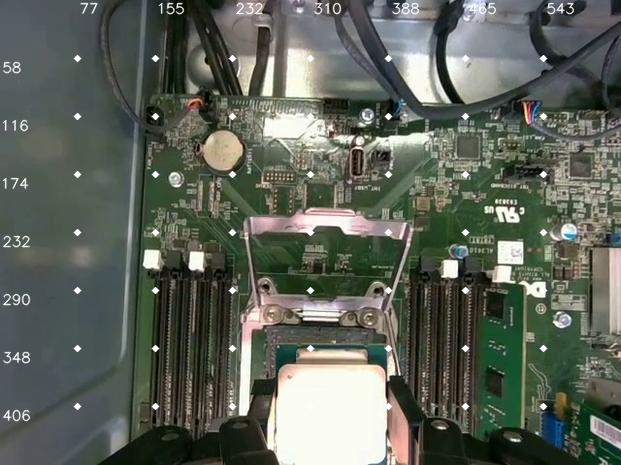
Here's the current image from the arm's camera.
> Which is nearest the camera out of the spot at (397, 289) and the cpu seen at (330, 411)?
the cpu seen at (330, 411)
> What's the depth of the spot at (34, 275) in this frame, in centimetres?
12.0 cm
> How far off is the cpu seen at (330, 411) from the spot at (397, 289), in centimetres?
6.9 cm
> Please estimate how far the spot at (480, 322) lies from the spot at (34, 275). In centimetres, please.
18.2 cm
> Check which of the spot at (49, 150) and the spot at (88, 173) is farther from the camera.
the spot at (88, 173)
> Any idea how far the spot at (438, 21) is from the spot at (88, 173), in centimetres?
19.1 cm
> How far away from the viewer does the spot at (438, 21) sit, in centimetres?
20.7 cm
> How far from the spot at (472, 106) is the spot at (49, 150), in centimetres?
17.9 cm
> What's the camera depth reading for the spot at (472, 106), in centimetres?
18.7 cm
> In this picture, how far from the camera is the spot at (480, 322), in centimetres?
18.4 cm
